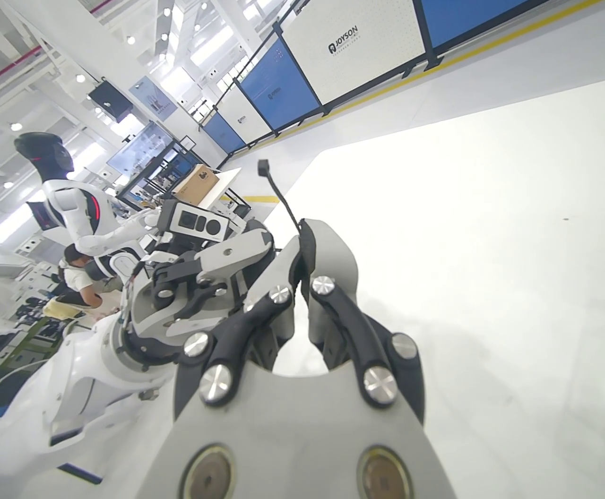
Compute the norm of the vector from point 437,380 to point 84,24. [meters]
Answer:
5.480
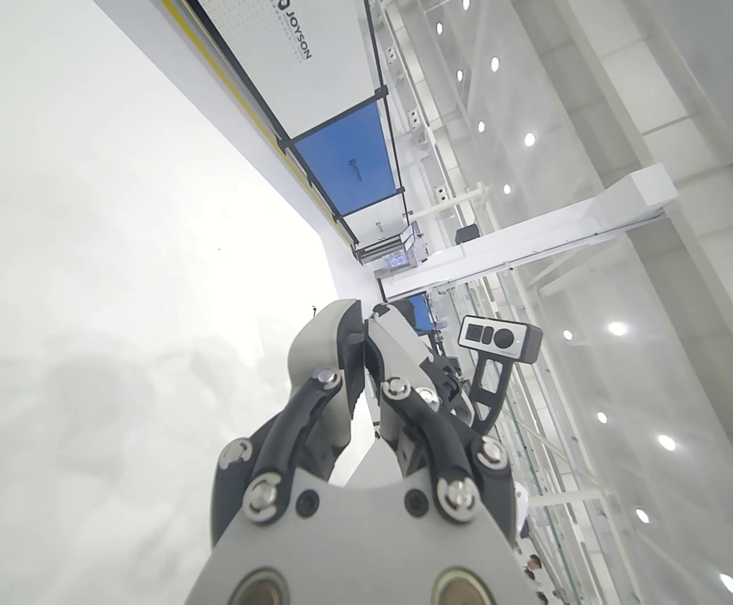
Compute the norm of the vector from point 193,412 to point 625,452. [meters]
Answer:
5.060
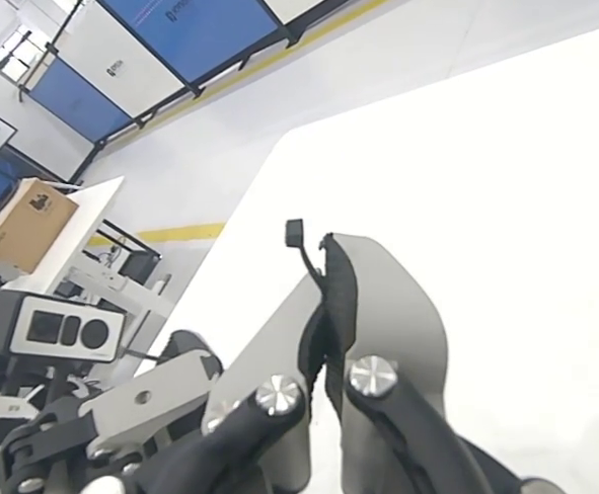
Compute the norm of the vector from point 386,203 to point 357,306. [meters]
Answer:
0.356
